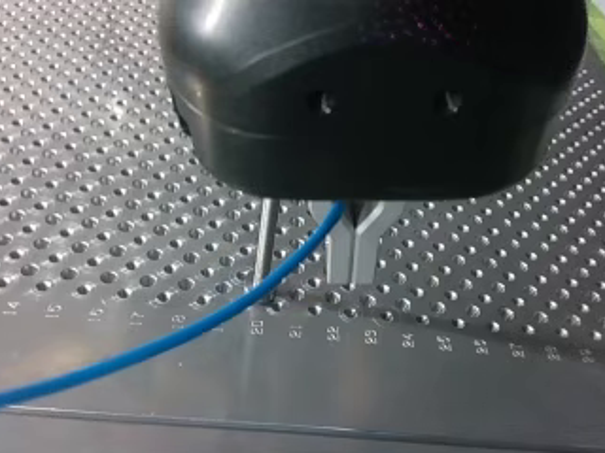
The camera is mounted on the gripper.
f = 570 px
Of the point at x=42, y=67 and the point at x=583, y=267, the shallower in depth is the point at x=583, y=267.
Of the point at x=248, y=327 and the point at x=144, y=123, the shallower in depth is the point at x=248, y=327.
Of the point at x=50, y=201 and the point at x=157, y=353, the shallower in depth is the point at x=157, y=353.
The point at x=265, y=412 has a depth from the camera of 10 in.
